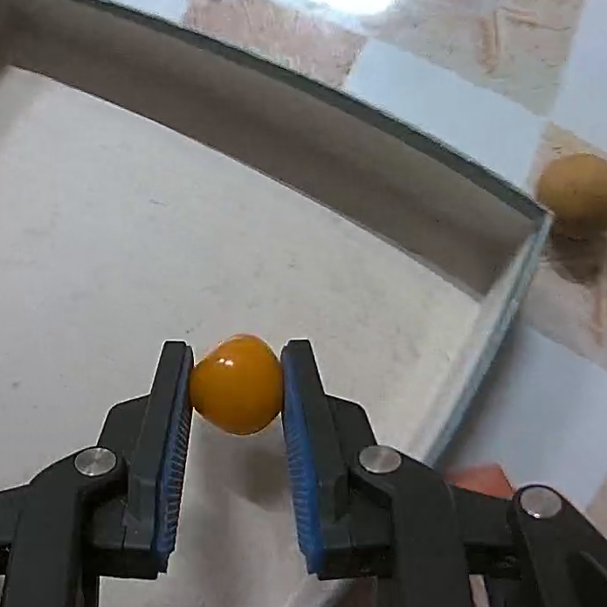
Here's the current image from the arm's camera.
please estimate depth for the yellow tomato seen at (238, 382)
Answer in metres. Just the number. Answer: 0.113
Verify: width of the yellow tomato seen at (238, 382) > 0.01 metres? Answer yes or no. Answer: yes
